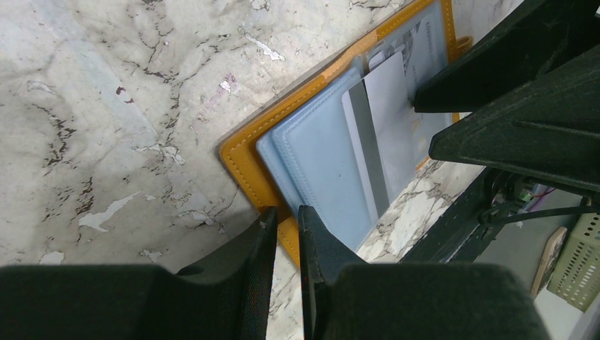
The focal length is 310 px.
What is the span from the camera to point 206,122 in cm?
12.0

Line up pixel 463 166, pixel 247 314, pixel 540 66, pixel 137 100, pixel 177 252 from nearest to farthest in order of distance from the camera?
pixel 247 314, pixel 137 100, pixel 177 252, pixel 540 66, pixel 463 166

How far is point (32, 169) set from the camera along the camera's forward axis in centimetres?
9.2

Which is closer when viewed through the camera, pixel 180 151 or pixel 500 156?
pixel 180 151

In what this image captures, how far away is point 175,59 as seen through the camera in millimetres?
106

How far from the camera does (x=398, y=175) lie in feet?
0.632

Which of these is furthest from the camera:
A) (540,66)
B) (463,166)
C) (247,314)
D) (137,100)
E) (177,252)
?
(463,166)

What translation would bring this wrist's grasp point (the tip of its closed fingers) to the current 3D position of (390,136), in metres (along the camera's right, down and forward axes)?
(0.058, -0.040, 0.029)

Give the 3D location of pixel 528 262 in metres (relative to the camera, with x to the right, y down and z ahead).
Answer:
(0.403, 0.158, 0.543)

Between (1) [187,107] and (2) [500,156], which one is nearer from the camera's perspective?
(1) [187,107]

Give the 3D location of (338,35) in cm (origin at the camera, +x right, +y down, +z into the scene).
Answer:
(1.7, -6.5, 14.4)

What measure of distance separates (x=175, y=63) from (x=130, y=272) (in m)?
0.092

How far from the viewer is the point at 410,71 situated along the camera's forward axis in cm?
17.4

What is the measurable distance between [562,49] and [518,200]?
0.248 meters

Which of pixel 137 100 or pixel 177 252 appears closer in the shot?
pixel 137 100

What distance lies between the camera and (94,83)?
0.095 metres

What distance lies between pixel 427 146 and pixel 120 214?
0.186m

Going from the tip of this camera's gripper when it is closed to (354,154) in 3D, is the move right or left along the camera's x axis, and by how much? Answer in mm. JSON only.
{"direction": "right", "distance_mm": 34}

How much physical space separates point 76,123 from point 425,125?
18.6cm

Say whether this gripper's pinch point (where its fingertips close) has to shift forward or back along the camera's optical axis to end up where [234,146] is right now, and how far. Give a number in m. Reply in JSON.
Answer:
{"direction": "back", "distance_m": 0.021}

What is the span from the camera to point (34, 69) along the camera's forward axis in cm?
8.5

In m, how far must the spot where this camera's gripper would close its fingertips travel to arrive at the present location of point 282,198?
0.007

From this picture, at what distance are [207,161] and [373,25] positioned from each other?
107 mm

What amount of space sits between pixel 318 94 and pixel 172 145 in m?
0.067

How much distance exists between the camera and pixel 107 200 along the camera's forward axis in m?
0.107

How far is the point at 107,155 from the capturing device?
103mm

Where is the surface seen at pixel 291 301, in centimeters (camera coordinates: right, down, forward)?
(-0.7, 7.8, 18.6)
